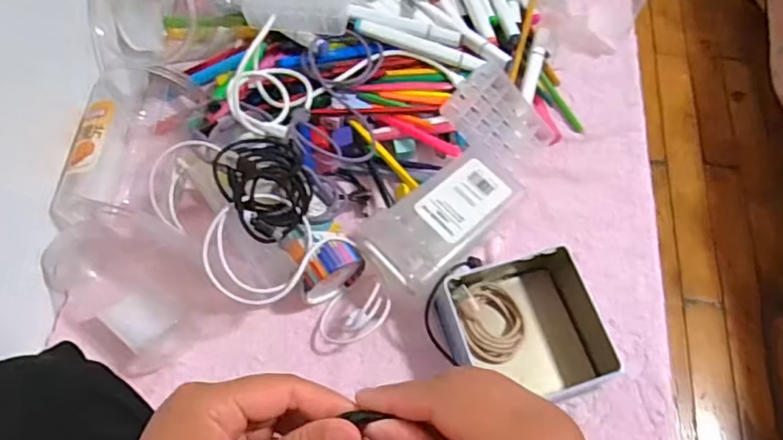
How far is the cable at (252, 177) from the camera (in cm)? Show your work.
Edge pixels: (233, 142), (291, 232)
True span ≈ 9.1 cm
Span in pixels = √((291 − 233)² + (232 − 142)²) = 107 px
Focal length ≈ 580 px
Depth = focal length × true span ÷ span in pixels = 580 × 9.1 ÷ 107 = 49.3 cm
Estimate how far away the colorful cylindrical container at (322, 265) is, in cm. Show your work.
Edge pixels: (296, 228), (335, 294)
True span ≈ 6.9 cm
Span in pixels = √((335 − 296)² + (294 − 228)²) = 77 px
Depth = focal length × true span ÷ span in pixels = 580 × 6.9 ÷ 77 = 52.0 cm
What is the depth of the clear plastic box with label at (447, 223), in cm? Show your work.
Edge pixels: (383, 277), (507, 170)
True span ≈ 15.4 cm
Span in pixels = √((507 − 383)² + (277 − 170)²) = 164 px
Depth = focal length × true span ÷ span in pixels = 580 × 15.4 ÷ 164 = 54.5 cm
